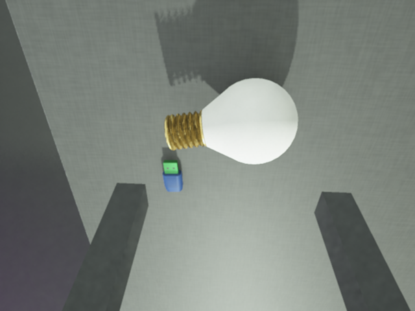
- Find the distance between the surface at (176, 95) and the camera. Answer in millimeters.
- 217 millimetres
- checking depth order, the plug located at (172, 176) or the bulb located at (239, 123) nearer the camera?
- The bulb
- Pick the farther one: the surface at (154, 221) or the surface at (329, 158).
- The surface at (154, 221)
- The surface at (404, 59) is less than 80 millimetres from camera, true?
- No
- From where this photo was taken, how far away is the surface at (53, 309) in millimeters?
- 2354 millimetres
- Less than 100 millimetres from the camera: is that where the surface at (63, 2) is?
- No
